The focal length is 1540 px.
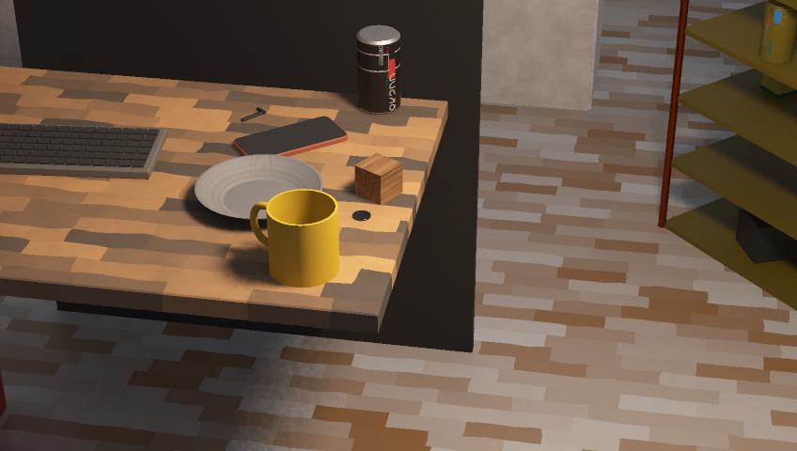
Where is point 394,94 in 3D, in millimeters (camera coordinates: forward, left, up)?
(2335, 6, 198)

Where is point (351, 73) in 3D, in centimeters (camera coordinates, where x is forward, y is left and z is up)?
(276.2, 8.3, 27.2)

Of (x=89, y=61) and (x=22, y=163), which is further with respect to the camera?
(x=89, y=61)

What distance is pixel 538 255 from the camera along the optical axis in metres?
3.339

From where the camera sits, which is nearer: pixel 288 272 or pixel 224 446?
pixel 288 272

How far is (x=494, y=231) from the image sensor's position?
11.226ft

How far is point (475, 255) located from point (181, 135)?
2.644 feet

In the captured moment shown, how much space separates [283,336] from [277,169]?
0.958 metres

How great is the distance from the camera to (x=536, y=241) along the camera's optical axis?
338.5 cm

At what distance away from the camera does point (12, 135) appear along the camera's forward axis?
7.402 feet

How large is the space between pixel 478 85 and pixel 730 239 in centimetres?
91.2

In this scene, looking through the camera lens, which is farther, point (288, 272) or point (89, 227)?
point (89, 227)

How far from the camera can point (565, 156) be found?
3713 millimetres

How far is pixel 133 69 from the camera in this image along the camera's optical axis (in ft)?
9.306

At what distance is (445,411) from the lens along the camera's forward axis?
288.1cm

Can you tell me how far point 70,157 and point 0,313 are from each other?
3.454ft

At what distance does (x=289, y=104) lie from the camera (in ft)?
7.791
